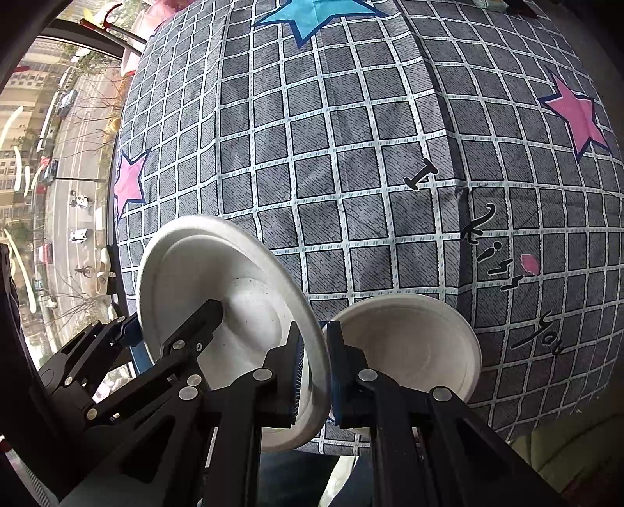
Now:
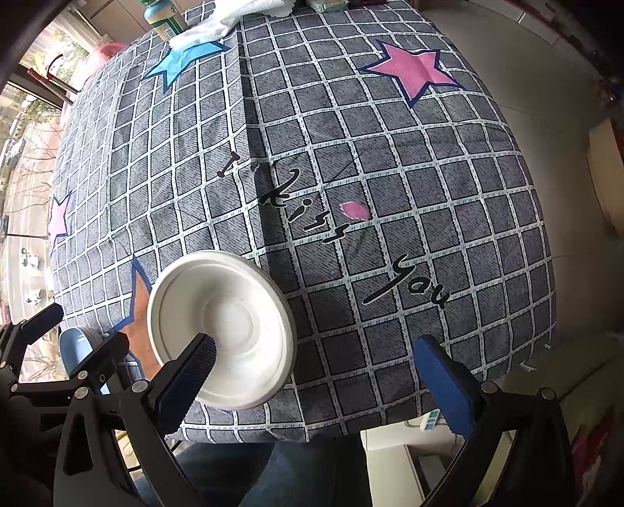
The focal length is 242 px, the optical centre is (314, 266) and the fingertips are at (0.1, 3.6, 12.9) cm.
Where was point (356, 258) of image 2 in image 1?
[519, 309]
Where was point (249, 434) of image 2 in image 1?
[367, 451]
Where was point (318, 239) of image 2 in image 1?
[497, 285]
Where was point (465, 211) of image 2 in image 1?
[593, 279]
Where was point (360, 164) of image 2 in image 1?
[542, 217]
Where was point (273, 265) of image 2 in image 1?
[459, 307]
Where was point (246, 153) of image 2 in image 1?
[447, 168]
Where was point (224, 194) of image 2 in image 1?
[415, 211]
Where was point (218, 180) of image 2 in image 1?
[409, 191]
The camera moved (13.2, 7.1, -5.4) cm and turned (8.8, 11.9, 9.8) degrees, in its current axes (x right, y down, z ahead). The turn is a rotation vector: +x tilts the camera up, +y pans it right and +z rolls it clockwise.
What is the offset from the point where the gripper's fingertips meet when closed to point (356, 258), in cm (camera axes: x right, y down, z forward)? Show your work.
In image 1: (519, 309)
Lens distortion: too large to triangulate
Depth ≈ 27.3 cm
Right of the camera = (x - centre x) × depth / focal length = (356 - 314) × 27.3 / 242 = 4.7 cm
Down from the camera = (y - centre y) × depth / focal length = (258 - 266) × 27.3 / 242 = -0.9 cm
From the fingertips = (right, down, depth) - fingertips = (4.7, -0.9, 27.3) - (0.1, 3.6, 12.9) = (4.6, -4.5, 14.4) cm
Between the fingers? no
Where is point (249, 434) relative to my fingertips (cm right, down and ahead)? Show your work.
In image 1: (367, 451)
Lens distortion: too large to triangulate
Depth ≈ 26.4 cm
Right of the camera ≈ -8.9 cm
Down from the camera ≈ 23.1 cm
From the fingertips = (right, down, depth) - fingertips = (-8.9, 23.1, 26.4) - (0.1, 3.6, 12.9) = (-9.0, 19.5, 13.5) cm
Between the fingers? no
